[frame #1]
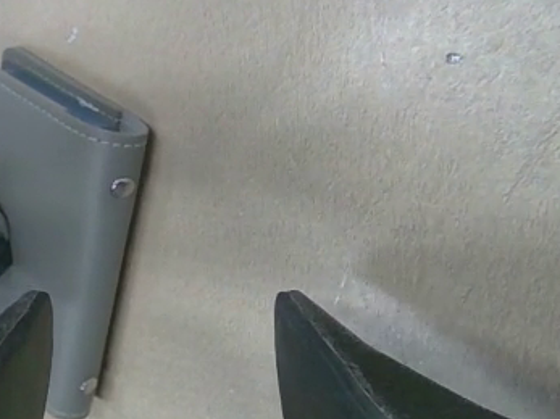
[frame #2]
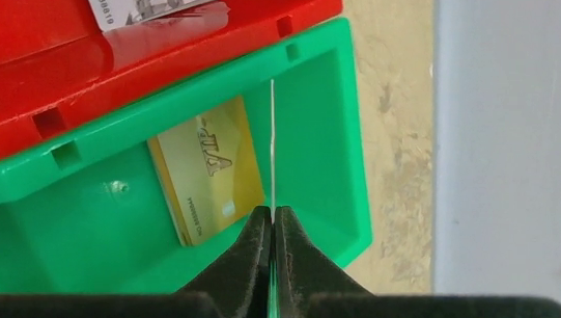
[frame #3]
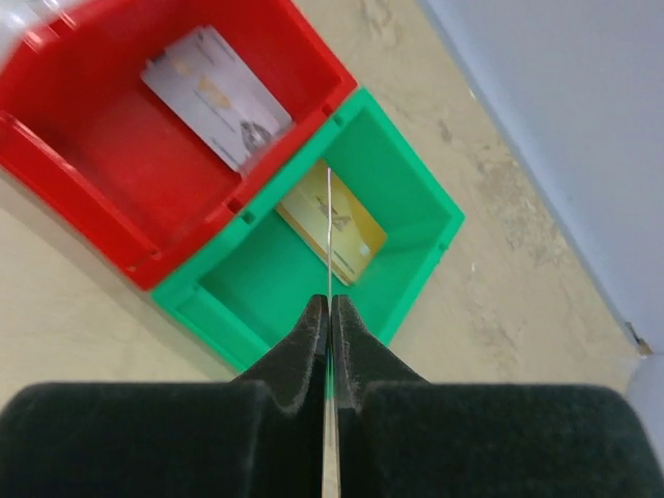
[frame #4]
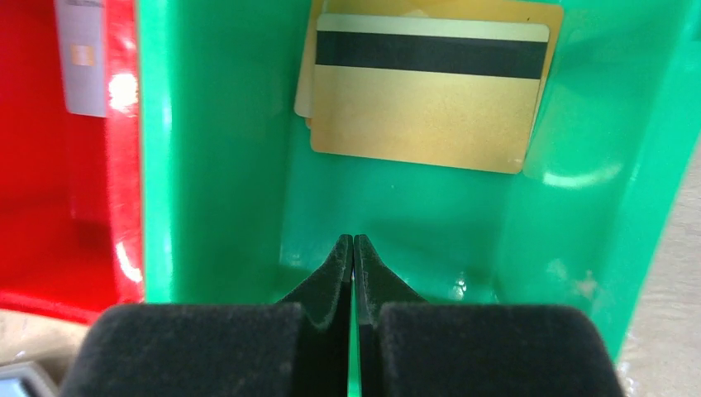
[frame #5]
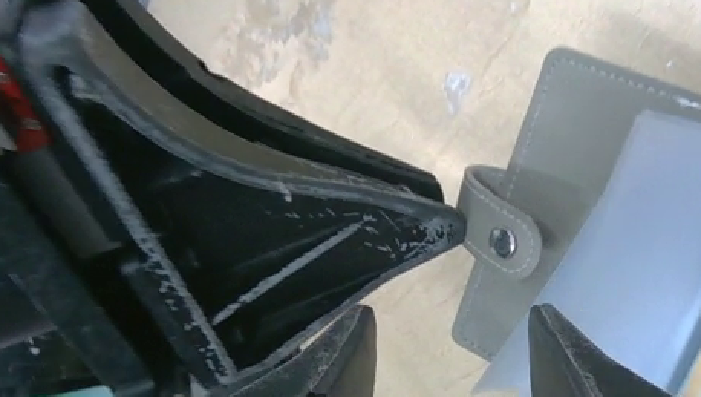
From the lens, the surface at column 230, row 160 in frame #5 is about 15.6cm away.
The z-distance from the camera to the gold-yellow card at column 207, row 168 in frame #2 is 24.2cm.
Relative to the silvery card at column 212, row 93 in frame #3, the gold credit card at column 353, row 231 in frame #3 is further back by 4.7cm.
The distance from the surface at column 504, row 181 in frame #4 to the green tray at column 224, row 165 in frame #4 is 10.6cm.
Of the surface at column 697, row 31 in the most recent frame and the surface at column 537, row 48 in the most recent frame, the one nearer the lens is the surface at column 697, row 31 in the most recent frame.
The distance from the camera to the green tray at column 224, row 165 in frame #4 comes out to 10.9cm.
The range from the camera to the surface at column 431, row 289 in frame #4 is 16.3cm.
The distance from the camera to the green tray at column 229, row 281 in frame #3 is 30.6cm.
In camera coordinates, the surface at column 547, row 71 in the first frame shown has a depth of 13.0cm.
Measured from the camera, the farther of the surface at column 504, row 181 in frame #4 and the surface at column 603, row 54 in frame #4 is the surface at column 504, row 181 in frame #4.
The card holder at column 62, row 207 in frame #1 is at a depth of 19.8cm.
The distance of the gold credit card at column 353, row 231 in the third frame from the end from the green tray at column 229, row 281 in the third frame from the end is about 10.7cm.
